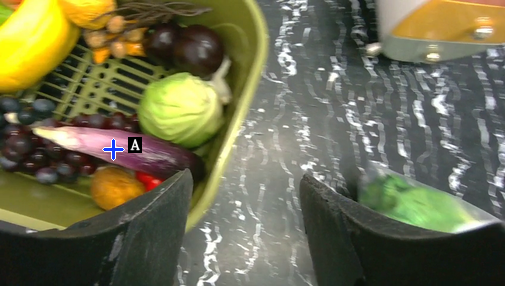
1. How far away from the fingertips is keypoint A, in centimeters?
approx. 17.2 cm
